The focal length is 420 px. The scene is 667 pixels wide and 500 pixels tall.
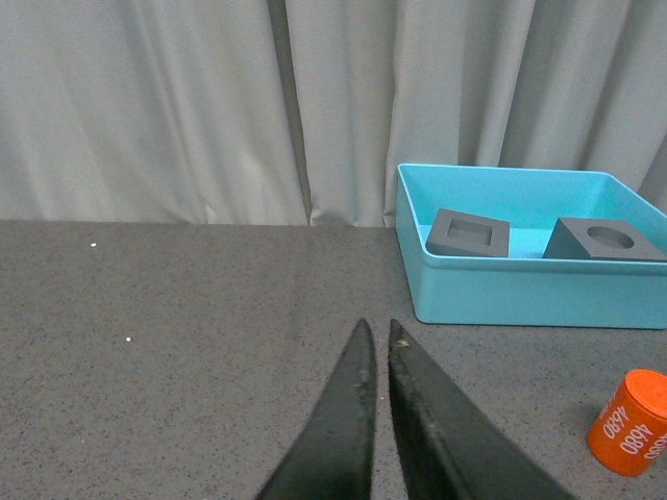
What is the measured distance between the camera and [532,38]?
0.538 m

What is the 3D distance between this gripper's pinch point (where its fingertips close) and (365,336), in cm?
1.2

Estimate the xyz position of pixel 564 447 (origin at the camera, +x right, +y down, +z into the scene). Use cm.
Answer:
(20.3, 16.7, 36.1)

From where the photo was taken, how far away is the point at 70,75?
53.2 centimetres

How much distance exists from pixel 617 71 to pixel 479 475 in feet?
2.319

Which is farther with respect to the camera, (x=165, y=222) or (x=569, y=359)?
(x=165, y=222)

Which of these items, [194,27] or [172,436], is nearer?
[172,436]

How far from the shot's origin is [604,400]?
1.325ft

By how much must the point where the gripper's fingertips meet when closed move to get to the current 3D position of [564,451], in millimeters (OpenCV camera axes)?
(191, 151, 256)

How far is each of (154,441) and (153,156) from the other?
0.401m

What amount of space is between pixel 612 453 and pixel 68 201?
0.745m

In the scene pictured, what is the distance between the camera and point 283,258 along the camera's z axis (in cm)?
58.7

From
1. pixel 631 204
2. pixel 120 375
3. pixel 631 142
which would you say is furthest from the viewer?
pixel 631 142

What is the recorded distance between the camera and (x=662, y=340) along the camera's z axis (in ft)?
1.564

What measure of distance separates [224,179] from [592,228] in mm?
506

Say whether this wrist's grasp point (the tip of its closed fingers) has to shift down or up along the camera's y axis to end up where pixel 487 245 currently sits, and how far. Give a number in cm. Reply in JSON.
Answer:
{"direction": "up", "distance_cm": 3.1}

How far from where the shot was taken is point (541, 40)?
1.775 feet

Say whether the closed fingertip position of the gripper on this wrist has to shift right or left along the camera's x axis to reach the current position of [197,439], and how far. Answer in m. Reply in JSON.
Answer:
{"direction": "left", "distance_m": 0.128}

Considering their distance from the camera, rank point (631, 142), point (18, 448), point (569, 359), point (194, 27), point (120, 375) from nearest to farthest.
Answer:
point (18, 448) → point (120, 375) → point (569, 359) → point (194, 27) → point (631, 142)

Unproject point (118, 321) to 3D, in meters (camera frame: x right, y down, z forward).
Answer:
(-0.245, 0.074, 0.472)

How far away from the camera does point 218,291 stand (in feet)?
1.721

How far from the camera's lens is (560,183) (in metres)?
0.629

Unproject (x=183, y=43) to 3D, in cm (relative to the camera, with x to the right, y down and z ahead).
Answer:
(-18.5, -26.5, 51.4)

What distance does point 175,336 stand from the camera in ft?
1.494

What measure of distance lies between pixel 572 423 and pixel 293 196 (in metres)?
0.447

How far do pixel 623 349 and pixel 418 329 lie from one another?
0.752 ft

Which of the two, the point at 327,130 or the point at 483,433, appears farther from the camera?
the point at 327,130
